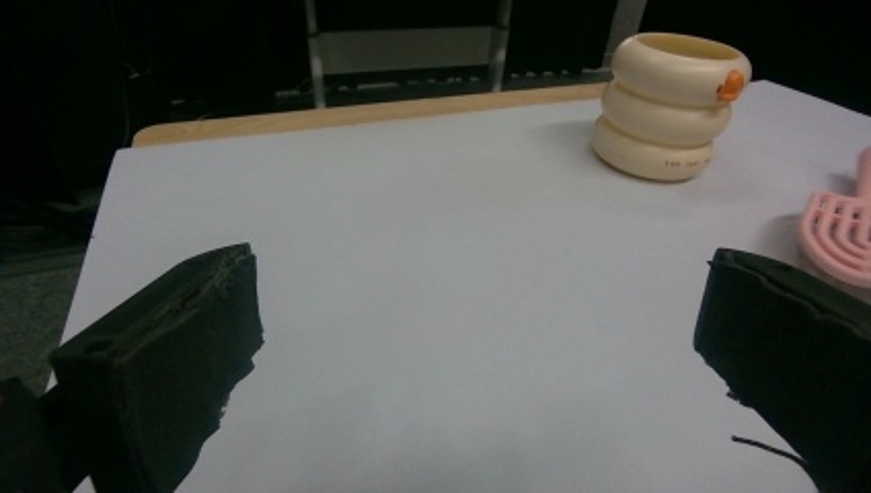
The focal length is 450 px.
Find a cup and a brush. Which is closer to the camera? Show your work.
Cup: pixel (674, 105), depth ~ 33.8 cm
Brush: pixel (837, 239), depth ~ 29.3 cm
Comparison: 29.3 < 33.8
Answer: brush
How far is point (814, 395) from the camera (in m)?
0.065
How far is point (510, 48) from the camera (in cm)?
212.1
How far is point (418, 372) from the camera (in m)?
0.215
